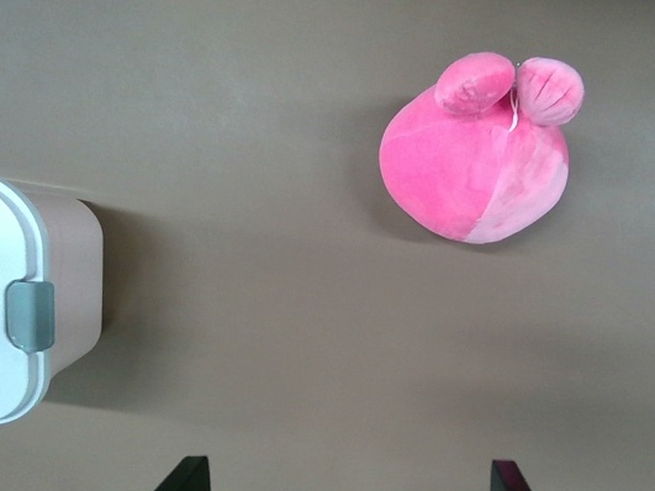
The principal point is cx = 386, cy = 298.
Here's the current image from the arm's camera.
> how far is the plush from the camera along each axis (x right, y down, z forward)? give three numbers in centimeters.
7.2, -11.8, 40.0
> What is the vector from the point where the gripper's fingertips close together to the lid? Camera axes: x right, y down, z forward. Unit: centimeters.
-31.9, -6.7, 26.2
